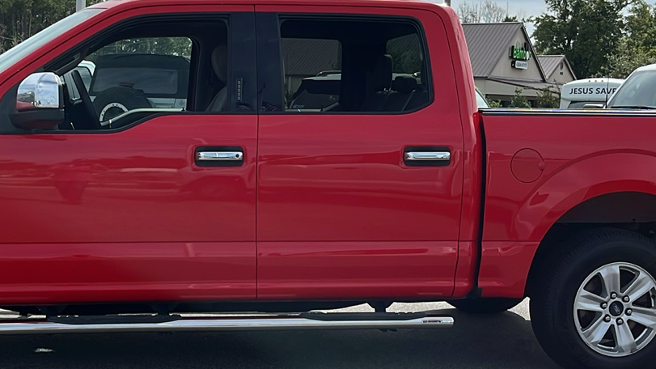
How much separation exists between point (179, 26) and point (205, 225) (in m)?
1.09

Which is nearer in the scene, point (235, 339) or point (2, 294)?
point (2, 294)

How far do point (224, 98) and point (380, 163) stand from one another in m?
0.87

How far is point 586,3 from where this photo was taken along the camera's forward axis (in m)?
62.7

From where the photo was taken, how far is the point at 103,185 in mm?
5017

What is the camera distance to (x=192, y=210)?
5131mm

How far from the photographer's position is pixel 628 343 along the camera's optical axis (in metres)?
5.75

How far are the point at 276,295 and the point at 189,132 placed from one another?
0.97 metres

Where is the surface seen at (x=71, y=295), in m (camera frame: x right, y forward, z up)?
(-1.29, 5.13, -0.56)

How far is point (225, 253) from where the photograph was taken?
5.20m

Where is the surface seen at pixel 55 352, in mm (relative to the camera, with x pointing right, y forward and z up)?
(-1583, 5901, -976)

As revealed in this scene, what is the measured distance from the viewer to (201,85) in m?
5.52

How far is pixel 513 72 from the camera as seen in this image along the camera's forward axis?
232ft

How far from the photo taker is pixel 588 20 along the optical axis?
206 ft

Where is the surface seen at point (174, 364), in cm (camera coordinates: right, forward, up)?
(-86, 575, -101)

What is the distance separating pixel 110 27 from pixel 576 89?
21.0 meters

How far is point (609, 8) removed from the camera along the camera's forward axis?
62558mm

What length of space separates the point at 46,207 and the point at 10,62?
2.58 ft

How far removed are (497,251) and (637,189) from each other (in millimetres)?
829
